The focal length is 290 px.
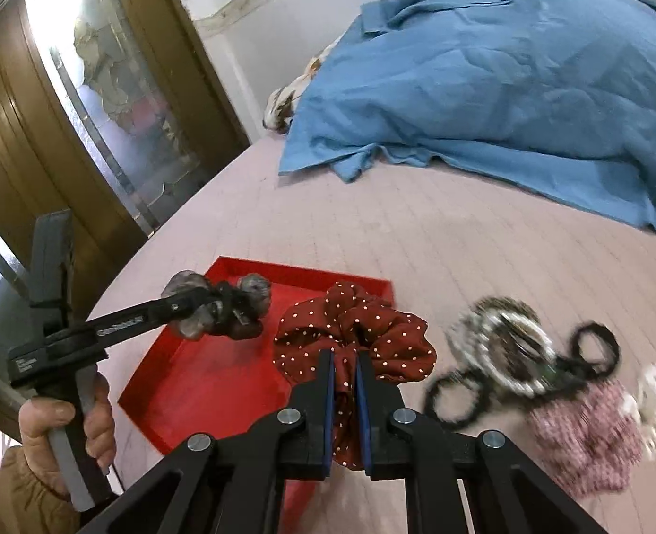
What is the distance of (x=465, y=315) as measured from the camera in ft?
0.787

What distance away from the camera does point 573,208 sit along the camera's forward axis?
0.279m

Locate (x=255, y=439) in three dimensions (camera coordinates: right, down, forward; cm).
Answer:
(-2.0, 4.5, 6.4)

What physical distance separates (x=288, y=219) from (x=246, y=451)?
1.319 ft

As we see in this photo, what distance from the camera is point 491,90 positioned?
311mm

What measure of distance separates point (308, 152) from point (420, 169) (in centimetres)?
23.3

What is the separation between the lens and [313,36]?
70.6cm

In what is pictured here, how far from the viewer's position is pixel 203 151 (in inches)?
40.03

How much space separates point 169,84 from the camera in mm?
814

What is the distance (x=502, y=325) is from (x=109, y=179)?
1111 millimetres

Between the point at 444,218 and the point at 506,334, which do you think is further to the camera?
the point at 444,218

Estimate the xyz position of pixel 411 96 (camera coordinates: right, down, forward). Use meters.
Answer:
(0.130, -0.277, 0.396)

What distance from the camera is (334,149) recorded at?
0.532 meters

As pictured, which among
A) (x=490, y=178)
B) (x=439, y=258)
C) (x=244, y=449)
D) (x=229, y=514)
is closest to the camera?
(x=229, y=514)

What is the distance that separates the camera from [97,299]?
31.47 inches

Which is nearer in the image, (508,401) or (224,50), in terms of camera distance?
(508,401)

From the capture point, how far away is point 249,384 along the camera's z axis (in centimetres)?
25.2

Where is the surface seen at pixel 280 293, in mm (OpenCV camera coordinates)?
(-53, 29, 324)

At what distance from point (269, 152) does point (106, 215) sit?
0.632 metres

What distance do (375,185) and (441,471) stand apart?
1.404 feet

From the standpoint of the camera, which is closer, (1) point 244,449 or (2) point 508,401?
(1) point 244,449

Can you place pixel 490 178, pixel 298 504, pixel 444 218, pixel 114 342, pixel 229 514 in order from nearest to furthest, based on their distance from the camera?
pixel 229 514 → pixel 114 342 → pixel 298 504 → pixel 444 218 → pixel 490 178

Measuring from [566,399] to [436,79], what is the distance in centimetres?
45.3
